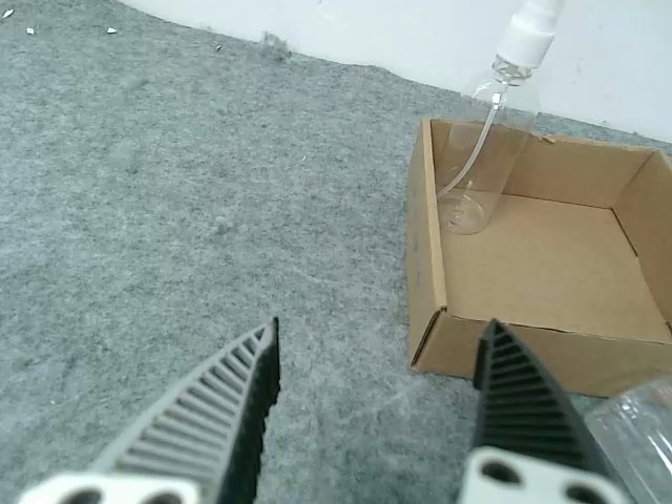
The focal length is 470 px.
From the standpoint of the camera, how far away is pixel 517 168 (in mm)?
319

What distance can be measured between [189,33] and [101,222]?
26.7 centimetres

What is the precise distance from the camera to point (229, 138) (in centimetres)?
34.6

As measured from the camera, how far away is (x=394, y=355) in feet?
0.731

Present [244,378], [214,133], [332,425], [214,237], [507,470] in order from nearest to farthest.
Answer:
[507,470], [244,378], [332,425], [214,237], [214,133]

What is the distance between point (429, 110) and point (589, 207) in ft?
0.504

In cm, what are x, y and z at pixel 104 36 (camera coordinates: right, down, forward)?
(-21.1, -20.1, 43.4)

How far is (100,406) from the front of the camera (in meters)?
0.197

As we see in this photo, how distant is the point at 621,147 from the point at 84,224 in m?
0.330

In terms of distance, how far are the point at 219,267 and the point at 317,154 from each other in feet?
0.418

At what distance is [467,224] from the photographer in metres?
0.300

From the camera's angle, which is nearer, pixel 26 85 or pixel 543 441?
pixel 543 441

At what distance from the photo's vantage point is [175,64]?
1.361 ft

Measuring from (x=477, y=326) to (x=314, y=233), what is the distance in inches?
4.67

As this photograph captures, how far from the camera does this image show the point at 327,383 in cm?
20.9

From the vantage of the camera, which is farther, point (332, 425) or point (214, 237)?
point (214, 237)

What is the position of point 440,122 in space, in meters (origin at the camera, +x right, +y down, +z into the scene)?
(0.067, -0.086, 0.303)

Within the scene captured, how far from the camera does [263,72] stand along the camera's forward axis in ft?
1.382

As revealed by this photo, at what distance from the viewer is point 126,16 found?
0.464 metres

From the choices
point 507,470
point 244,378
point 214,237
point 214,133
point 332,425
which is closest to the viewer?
point 507,470

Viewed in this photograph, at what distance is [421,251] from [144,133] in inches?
8.68

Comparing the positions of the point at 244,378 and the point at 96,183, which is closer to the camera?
the point at 244,378

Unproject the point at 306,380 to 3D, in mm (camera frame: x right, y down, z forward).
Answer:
(-13, 55, 209)
